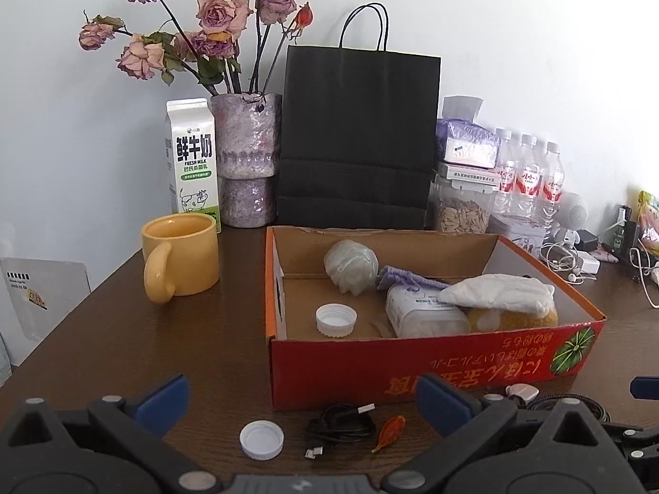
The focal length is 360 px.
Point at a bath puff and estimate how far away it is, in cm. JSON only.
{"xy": [351, 267], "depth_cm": 39.4}
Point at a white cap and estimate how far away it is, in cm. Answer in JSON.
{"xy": [336, 320], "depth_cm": 35.3}
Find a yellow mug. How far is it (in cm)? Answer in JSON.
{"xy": [179, 262], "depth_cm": 38.7}
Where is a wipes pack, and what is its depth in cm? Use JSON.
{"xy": [425, 312], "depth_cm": 31.0}
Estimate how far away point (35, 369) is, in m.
0.275
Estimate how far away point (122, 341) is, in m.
0.329
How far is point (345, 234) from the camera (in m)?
0.433
